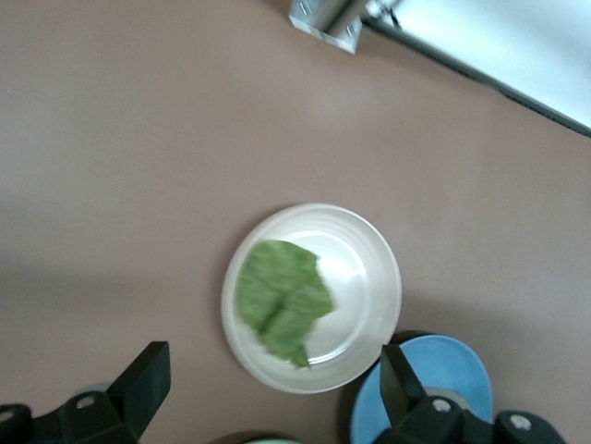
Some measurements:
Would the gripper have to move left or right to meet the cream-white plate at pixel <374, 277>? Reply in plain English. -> Relative to my fingers, the cream-white plate at pixel <374, 277> is on my right.
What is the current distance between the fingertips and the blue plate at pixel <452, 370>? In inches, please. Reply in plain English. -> Right now, the blue plate at pixel <452, 370> is 14.5 in from the gripper tips.
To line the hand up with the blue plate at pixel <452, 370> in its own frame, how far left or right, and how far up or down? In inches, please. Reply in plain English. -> The alignment correction needed for the blue plate at pixel <452, 370> in the tool frame is 8.0 in to the right and 5.6 in down.
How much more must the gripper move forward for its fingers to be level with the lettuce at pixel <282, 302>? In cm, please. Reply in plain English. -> In the pointing direction, the distance still to close between the jaws and the lettuce at pixel <282, 302> is 18.9 cm.
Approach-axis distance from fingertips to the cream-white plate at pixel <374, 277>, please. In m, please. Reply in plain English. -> The approach-axis offset between the TCP and the cream-white plate at pixel <374, 277> is 0.239 m.
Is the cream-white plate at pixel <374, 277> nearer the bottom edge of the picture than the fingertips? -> No.
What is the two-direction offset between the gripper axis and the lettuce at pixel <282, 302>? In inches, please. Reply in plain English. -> To line the gripper up with the lettuce at pixel <282, 302> in its own frame, it should move 0.2 in to the left and 1.2 in down.
